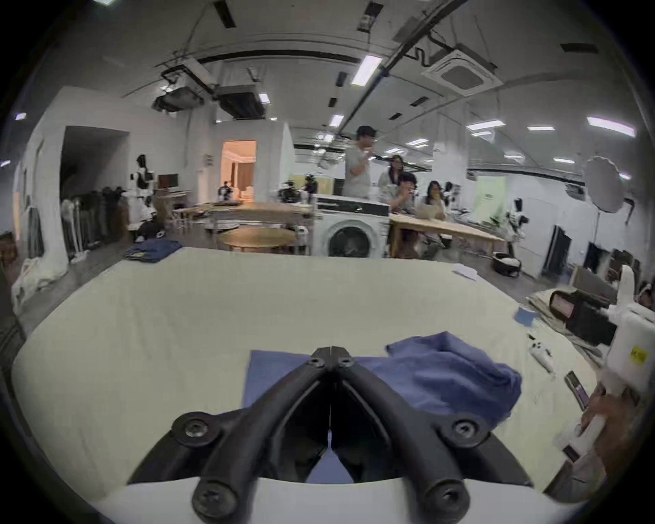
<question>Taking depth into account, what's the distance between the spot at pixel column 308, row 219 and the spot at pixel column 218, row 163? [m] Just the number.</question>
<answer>5.67</answer>
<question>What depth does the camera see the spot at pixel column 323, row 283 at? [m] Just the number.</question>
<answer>0.70</answer>
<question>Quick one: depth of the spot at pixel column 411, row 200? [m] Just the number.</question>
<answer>2.22</answer>
